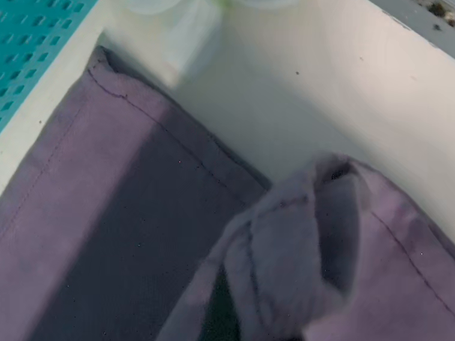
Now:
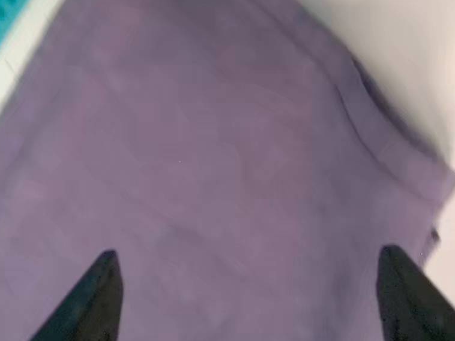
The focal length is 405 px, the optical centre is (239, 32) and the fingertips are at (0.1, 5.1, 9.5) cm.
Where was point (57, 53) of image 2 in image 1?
[54, 162]
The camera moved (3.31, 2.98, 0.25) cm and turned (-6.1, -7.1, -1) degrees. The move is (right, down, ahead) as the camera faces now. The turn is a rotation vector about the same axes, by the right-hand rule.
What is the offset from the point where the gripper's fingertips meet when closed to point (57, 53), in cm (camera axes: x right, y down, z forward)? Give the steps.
Same point in image 1: (54, 162)
Lens distortion: small
Corrected for the turn = (54, 162) rotated by (6.1, 7.1, 1) degrees = (114, 108)
Shift in x = 114 - 57 = 57 px
Pixels from centre = 114 - 239 = -125 px
Depth = (focal length × move right - pixels from centre × move ahead) / shift = (405 × 3.31 - (-125) × 0.25) / 57 = (1340.55 - (-31.25)) / 57 = 1371.8 / 57 = 24.1 cm
Right of the camera = (x - centre x) × depth / focal length = (57 - 239) × 24.1 / 405 = -10.8 cm
Down from the camera = (y - centre y) × depth / focal length = (53 - 32) × 24.1 / 405 = 1.2 cm
From the fingertips = (right, down, depth) - fingertips = (-10.8, 1.2, 24.1) - (0.1, 5.1, 9.5) = (-10.9, -3.9, 14.6) cm
Between the fingers? no
